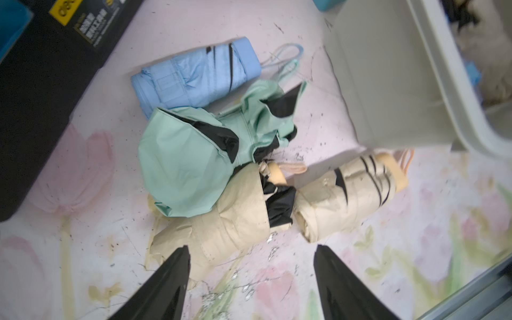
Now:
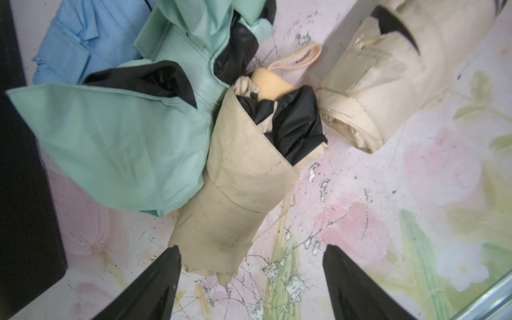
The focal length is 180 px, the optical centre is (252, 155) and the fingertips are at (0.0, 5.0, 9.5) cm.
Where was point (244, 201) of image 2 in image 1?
[234, 234]
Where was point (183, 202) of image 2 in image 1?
[191, 215]
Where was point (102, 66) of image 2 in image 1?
[184, 102]
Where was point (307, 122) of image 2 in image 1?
[286, 207]
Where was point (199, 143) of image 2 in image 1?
[223, 184]
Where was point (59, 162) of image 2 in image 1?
[141, 150]
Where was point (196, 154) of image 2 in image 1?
[219, 189]
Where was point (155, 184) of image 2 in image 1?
[191, 196]
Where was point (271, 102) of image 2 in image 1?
[274, 186]
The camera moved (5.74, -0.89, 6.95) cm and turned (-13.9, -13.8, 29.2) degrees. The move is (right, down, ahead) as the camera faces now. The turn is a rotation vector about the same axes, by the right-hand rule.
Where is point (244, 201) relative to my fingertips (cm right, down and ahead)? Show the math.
In image 1: (234, 234)
Lens distortion: small
With the camera's turn undone = (234, 234) rotated by (13.9, 13.8, -29.2) degrees = (304, 177)
Parallax in x = 304 - 244 = 60 px
Pixels from centre = 304 - 252 = 52 px
Depth = (focal length · move right - pixels from centre · move ahead) / parallax = (180 · 5.74 - 52 · 6.95) / 60 = (1033.2 - 361.4) / 60 = 671.8 / 60 = 11.2 cm
Right of the camera ≈ -0.5 cm
Down from the camera ≈ 2.7 cm
Offset = (right, down, depth) - fingertips = (-0.5, 2.7, 11.2) - (0.0, 5.0, 9.5) = (-0.5, -2.3, 1.7) cm
Between the fingers? no
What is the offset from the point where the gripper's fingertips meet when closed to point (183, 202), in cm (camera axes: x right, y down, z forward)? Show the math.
In image 1: (191, 215)
Lens distortion: small
With the camera's turn undone = (191, 215) rotated by (13.9, 13.8, -29.2) degrees = (260, 179)
Parallax in x = 260 - 183 = 77 px
Pixels from centre = 260 - 252 = 8 px
Depth = (focal length · move right - pixels from centre · move ahead) / parallax = (180 · 5.74 - 8 · 6.95) / 77 = (1033.2 - 55.6) / 77 = 977.6 / 77 = 12.7 cm
Right of the camera ≈ -4.8 cm
Down from the camera ≈ 3.1 cm
Offset = (right, down, depth) - fingertips = (-4.8, 3.1, 12.7) - (0.0, 5.0, 9.5) = (-4.8, -1.9, 3.2) cm
Between the fingers? no
